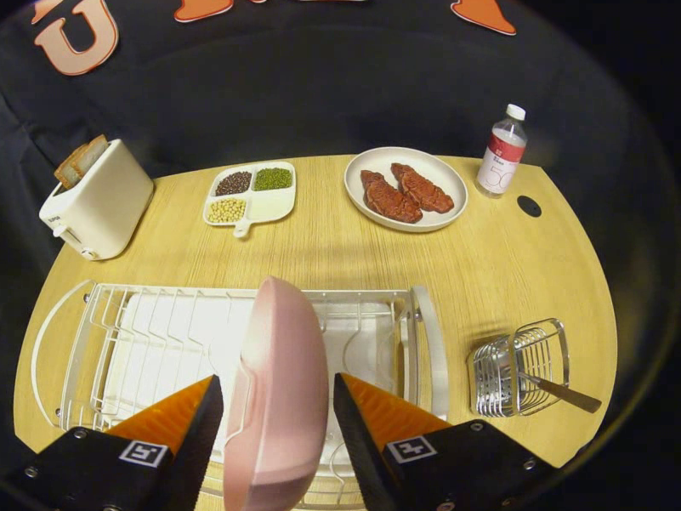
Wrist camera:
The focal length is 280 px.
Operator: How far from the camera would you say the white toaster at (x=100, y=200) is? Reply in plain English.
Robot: The estimated depth of the white toaster at (x=100, y=200) from the camera is 29.4 centimetres.
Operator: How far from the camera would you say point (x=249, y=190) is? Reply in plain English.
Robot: The estimated depth of point (x=249, y=190) from the camera is 42.3 centimetres.
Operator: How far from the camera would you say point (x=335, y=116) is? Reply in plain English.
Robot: The estimated depth of point (x=335, y=116) from the camera is 48.6 centimetres.
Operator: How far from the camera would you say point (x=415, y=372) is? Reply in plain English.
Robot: The estimated depth of point (x=415, y=372) from the camera is 20.4 centimetres.
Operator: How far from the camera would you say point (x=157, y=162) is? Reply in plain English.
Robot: The estimated depth of point (x=157, y=162) from the camera is 57.3 centimetres.
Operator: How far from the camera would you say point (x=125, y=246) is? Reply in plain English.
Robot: The estimated depth of point (x=125, y=246) from the camera is 36.2 centimetres.
